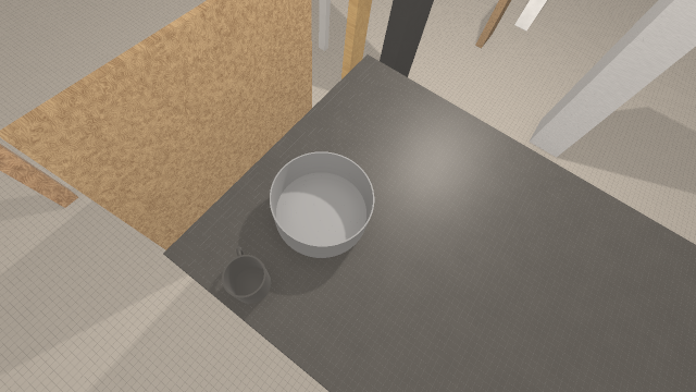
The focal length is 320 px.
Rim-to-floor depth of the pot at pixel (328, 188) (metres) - 0.102 m
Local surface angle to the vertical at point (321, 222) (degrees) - 90°
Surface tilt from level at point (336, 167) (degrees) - 89°
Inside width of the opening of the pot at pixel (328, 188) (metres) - 0.250 m
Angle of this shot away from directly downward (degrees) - 26°
